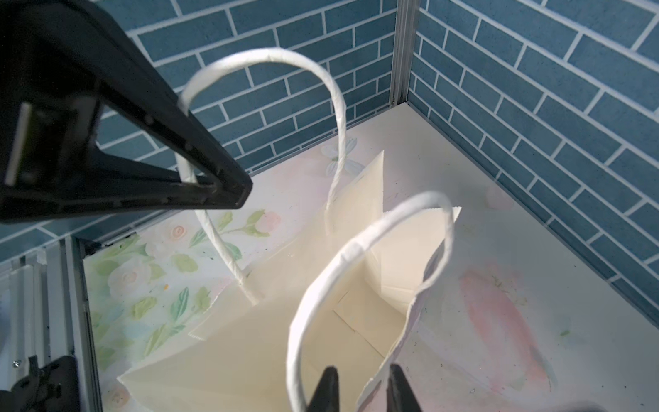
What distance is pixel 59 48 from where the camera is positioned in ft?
0.26

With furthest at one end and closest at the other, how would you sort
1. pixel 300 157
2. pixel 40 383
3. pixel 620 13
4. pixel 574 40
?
pixel 300 157 → pixel 40 383 → pixel 574 40 → pixel 620 13

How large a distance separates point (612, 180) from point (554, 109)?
121 millimetres

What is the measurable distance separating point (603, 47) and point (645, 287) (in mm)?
324

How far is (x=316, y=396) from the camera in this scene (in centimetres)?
7.8

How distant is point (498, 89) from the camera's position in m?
0.45

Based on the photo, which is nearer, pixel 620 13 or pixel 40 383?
pixel 620 13

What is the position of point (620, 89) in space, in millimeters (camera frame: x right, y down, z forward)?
(350, -132, 309)

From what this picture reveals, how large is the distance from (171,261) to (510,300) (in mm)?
555

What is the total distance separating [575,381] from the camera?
332mm

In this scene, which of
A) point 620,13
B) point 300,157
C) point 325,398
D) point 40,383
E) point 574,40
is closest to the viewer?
point 325,398

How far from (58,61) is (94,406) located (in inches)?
19.63

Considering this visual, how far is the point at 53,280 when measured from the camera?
1.686 ft

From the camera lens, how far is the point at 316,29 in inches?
20.03

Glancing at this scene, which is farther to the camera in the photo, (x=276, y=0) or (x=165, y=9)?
(x=276, y=0)

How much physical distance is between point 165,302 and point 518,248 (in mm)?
581

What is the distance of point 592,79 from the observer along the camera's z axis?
0.33 meters

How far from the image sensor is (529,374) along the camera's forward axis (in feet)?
1.14

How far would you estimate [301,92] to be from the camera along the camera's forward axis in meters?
0.57

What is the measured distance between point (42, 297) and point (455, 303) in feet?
2.16

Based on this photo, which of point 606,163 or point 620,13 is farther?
point 606,163

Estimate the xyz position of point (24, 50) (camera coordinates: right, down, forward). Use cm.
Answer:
(-7.2, -3.4, 7.7)

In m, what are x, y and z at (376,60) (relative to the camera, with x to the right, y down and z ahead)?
(0.105, -0.290, 0.606)
